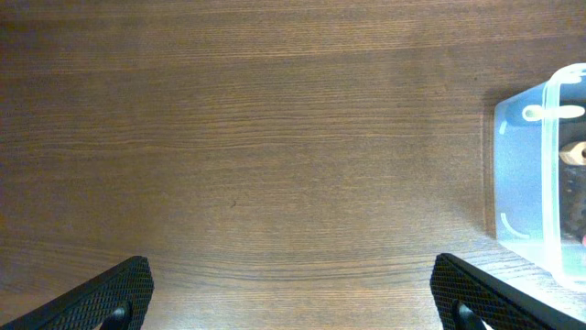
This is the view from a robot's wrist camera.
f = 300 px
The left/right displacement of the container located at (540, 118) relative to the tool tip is twenty-one centimetres right.
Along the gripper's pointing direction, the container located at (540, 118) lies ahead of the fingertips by seventeen centimetres.
